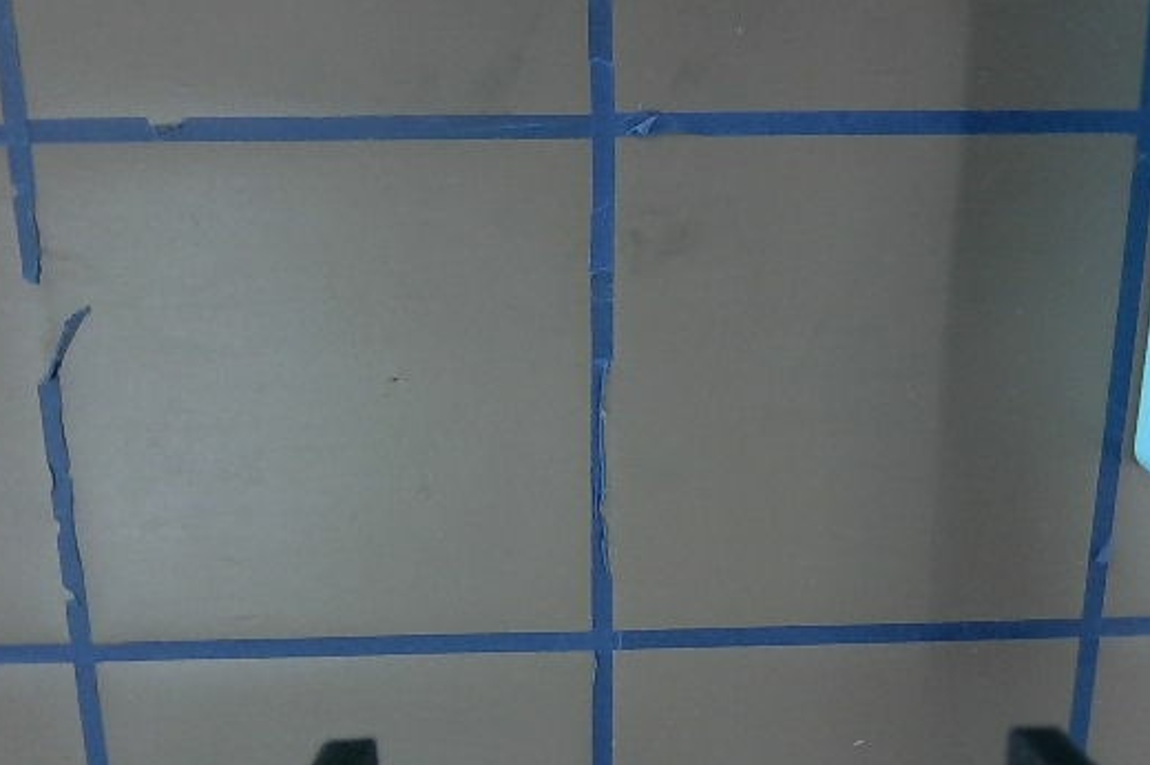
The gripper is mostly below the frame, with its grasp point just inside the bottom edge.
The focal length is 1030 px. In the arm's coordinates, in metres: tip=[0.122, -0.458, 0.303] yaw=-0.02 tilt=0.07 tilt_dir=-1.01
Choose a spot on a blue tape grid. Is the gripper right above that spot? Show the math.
Blue tape grid: pixel (602, 124)
Going straight down, the gripper lands at: (612, 397)
Offset right in the image ≈ -0.001 m
Offset up in the image ≈ 0.120 m
Image right, in the arm's axes = (cos(yaw), sin(yaw)) = (cos(-0.02), sin(-0.02)) = (1.000, -0.020)
Image up, in the arm's axes = (-sin(yaw), cos(yaw)) = (0.020, 1.000)
Move = offset right × image right + offset up × image up = -0.001 × (1.000, -0.020) + 0.120 × (0.020, 1.000) = (0.001, 0.120) m
Goal = tip + move = (0.122, -0.458) + (0.001, 0.120) = (0.123, -0.338) m
Distance to move = √(0.001² + 0.120²) = 0.120 m
Lined up (within 0.02 m)? 0.120 ≥ 0.02, so no
